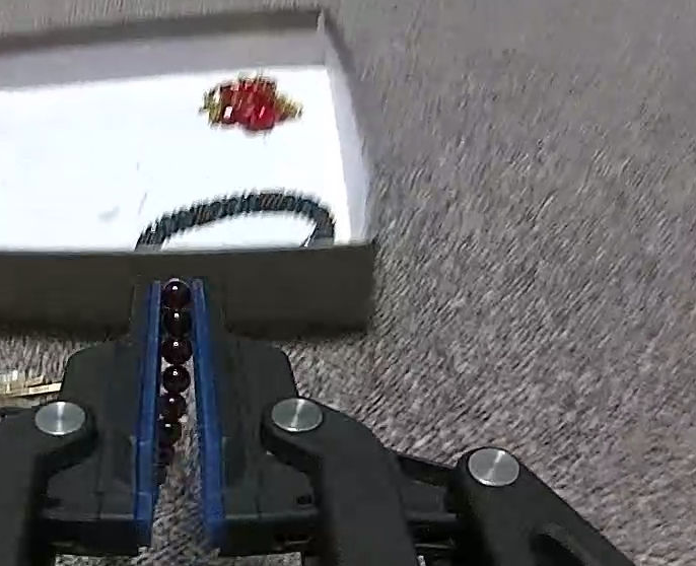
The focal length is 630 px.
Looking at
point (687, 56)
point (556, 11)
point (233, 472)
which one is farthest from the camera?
point (556, 11)

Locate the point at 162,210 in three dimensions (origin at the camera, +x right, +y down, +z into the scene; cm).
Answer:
(-7.3, -2.8, 23.9)

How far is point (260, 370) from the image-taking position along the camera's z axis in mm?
94

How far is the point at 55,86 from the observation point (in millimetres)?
317

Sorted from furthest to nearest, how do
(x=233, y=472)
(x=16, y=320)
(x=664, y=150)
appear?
1. (x=664, y=150)
2. (x=16, y=320)
3. (x=233, y=472)

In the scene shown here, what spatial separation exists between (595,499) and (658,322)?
6.8 centimetres

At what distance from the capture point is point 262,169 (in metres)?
0.259

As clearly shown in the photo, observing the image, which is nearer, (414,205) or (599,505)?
(599,505)

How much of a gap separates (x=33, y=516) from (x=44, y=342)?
0.463 ft

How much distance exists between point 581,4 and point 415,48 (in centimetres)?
16.3

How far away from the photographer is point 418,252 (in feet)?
0.736

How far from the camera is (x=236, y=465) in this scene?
0.075 metres

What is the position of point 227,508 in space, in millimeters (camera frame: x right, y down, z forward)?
(-12, 26, 68)

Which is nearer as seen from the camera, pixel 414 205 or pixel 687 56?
pixel 414 205

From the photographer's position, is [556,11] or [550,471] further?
[556,11]

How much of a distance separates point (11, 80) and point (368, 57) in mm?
211

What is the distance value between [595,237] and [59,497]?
0.685ft

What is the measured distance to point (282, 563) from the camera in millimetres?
153

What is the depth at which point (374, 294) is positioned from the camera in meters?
0.210

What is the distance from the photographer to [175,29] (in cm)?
30.8

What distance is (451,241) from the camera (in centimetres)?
22.7

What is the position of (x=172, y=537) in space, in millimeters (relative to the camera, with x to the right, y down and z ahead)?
(-42, 70, 154)
